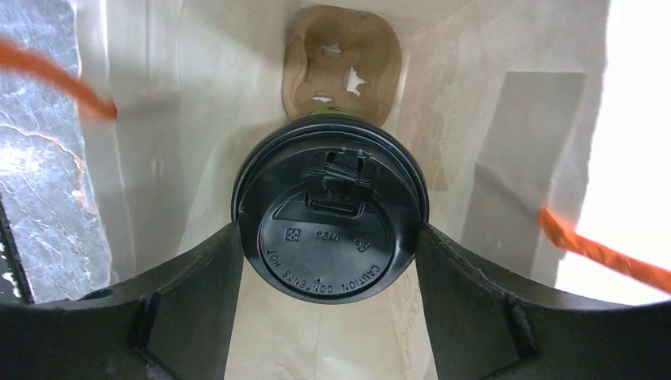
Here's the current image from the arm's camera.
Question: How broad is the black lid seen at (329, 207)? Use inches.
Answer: 3.1 inches

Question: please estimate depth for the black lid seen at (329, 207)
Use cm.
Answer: 13.8 centimetres

